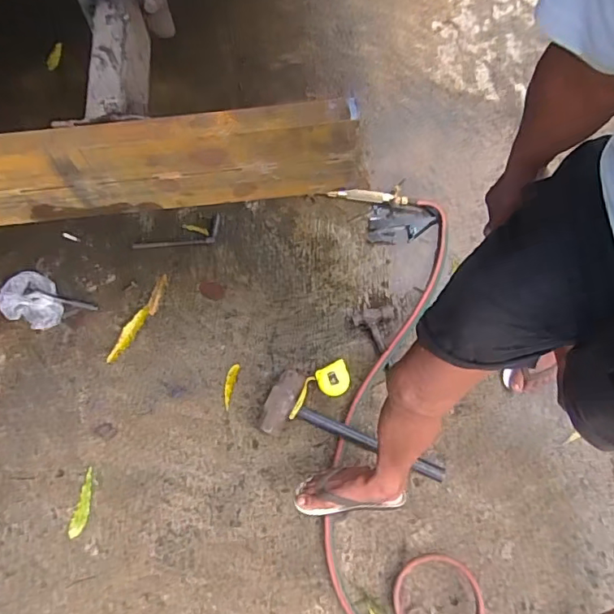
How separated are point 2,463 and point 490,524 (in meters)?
1.150

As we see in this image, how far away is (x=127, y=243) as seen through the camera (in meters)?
1.337

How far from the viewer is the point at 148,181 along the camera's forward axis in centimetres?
68.9

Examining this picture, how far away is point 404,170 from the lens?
137.2 cm

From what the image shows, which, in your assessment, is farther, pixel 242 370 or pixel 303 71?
pixel 303 71

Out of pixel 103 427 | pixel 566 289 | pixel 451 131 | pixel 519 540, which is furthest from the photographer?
pixel 451 131

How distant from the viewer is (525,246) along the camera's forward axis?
583 millimetres

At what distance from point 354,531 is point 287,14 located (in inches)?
58.61

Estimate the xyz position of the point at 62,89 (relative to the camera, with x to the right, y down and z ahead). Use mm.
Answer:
(-779, -693, 1584)

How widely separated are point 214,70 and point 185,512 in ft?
4.027

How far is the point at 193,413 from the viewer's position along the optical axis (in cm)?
122.1

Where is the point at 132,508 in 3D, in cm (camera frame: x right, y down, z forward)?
(-40.7, 47.2, 116.0)

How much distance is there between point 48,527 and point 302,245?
916mm

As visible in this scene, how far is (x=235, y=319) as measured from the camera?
4.214 ft

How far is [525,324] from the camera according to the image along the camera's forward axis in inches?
23.66

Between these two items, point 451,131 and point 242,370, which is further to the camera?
point 451,131

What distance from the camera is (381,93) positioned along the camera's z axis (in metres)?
1.452

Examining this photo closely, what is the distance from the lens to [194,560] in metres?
1.130

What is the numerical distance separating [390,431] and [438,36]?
1234 mm

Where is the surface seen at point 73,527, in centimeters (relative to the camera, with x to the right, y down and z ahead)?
(-54.1, 51.1, 115.0)

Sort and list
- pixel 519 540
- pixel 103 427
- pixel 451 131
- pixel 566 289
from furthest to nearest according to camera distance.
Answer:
pixel 451 131, pixel 103 427, pixel 519 540, pixel 566 289

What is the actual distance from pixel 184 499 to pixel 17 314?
2.086 feet

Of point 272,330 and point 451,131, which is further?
point 451,131
